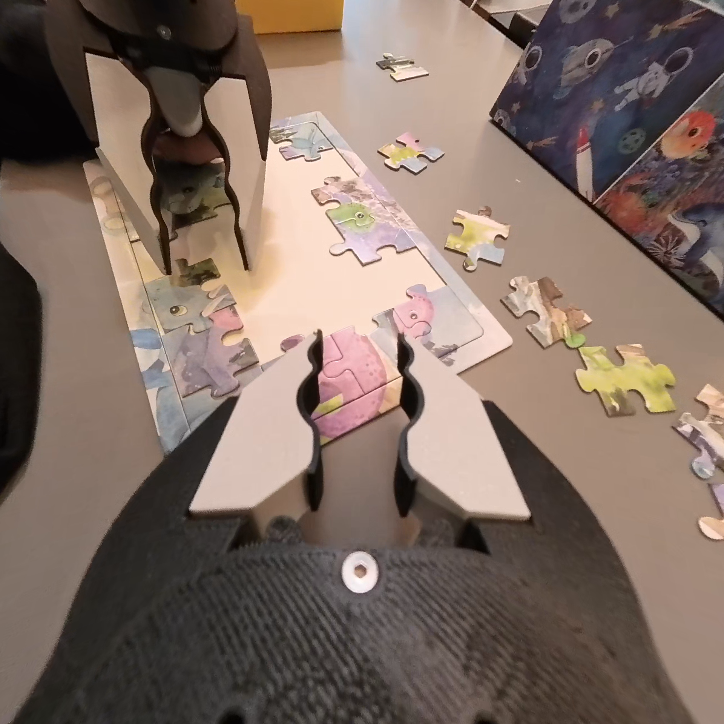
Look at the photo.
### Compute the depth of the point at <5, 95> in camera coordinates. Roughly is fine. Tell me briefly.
The depth at the point at <5, 95> is 22 cm.

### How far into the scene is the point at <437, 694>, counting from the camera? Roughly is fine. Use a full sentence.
In camera coordinates, the point at <437, 694> has a depth of 4 cm.

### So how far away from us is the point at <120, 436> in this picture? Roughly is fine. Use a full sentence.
The distance between the lens and the point at <120, 436> is 16 cm.

